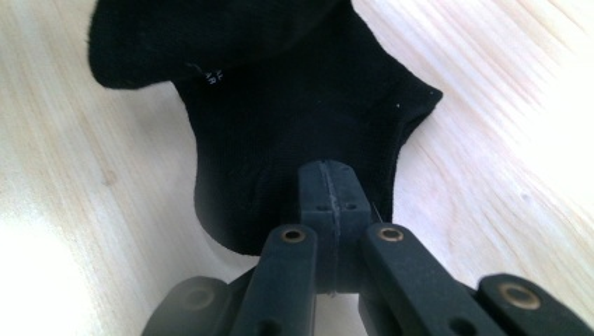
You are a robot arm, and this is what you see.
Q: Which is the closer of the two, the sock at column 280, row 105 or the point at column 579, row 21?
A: The sock at column 280, row 105
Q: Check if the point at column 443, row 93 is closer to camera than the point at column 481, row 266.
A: No
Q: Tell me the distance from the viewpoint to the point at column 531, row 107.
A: Roughly 13.2 cm
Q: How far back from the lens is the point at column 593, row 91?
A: Roughly 13.5 cm
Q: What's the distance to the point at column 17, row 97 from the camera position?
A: Roughly 12.9 cm
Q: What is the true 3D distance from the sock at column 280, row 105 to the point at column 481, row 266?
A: Roughly 9.3 cm
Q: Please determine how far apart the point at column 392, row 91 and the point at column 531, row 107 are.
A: Roughly 6.8 cm
